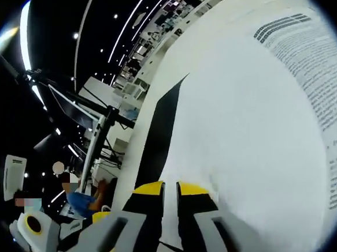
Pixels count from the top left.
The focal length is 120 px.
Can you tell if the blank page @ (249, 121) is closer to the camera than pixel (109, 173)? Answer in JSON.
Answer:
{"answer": true}
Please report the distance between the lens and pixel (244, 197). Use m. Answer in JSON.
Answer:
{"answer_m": 0.065}
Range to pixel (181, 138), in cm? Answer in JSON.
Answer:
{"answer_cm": 17.5}
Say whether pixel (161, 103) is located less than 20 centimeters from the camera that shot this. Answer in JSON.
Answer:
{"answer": false}
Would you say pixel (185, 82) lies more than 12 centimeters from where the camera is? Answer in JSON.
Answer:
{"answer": true}
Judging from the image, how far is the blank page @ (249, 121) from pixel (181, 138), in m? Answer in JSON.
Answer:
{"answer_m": 0.103}
